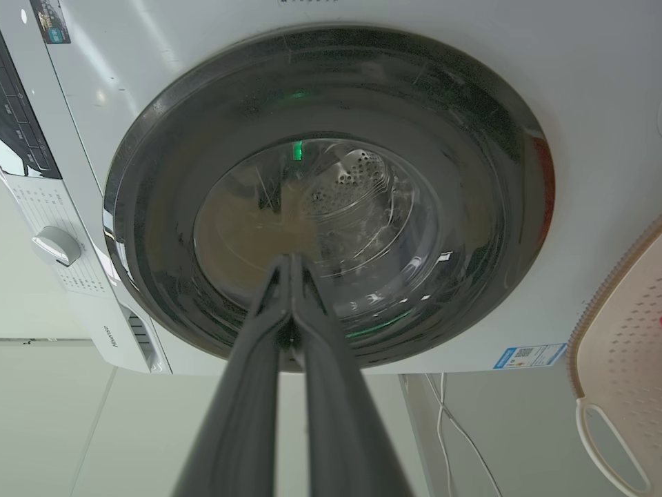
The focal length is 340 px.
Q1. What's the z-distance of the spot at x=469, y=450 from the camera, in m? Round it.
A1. 1.09 meters, roughly.

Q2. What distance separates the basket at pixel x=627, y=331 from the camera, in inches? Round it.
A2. Somewhere near 19 inches.

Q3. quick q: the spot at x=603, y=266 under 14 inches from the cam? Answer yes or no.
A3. No

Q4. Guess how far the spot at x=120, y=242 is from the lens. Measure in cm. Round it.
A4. I'd estimate 34 centimeters.

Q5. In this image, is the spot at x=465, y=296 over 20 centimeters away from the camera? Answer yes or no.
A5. Yes

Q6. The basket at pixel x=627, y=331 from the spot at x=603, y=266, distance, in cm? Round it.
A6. Best guess: 10 centimeters.

